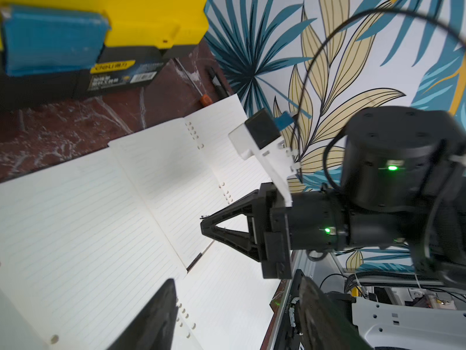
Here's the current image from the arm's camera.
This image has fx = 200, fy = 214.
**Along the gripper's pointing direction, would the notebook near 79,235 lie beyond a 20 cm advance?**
no

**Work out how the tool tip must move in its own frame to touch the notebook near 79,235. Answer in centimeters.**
18.5 cm left, 7.6 cm down and 11.2 cm forward

